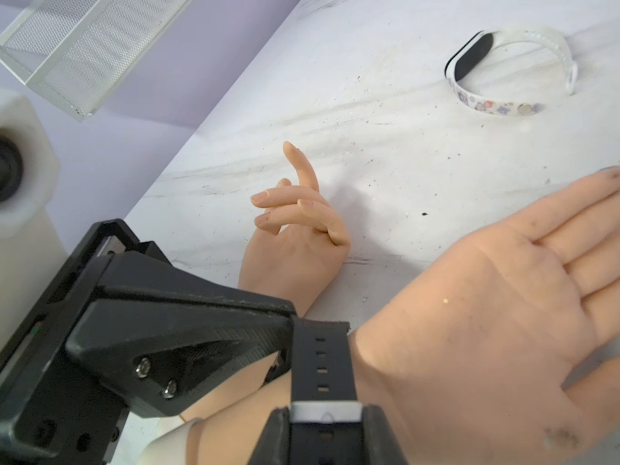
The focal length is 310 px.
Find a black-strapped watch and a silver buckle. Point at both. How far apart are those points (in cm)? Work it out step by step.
Black-strapped watch: at (322, 361), depth: about 10.0 cm
Silver buckle: at (323, 411), depth: about 8.5 cm
Gap across the image: about 0.8 cm
Depth gap = 10.0 - 8.5 = 1.5 cm
Straight-line distance = sqrt(gap across the image^2 + depth gap^2) = sqrt(0.8^2 + 1.5^2) = 1.7 cm
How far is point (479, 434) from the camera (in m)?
0.116
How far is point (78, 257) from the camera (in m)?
0.141
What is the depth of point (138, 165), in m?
0.542
